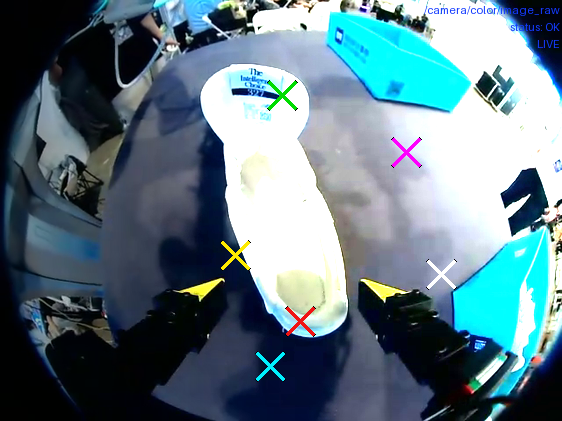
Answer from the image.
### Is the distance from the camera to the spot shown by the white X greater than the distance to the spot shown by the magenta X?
no

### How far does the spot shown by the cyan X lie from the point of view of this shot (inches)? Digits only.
7.1

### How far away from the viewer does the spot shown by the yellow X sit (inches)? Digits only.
8.9

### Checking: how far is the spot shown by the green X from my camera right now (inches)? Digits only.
4.2

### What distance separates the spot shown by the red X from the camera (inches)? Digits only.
4.1

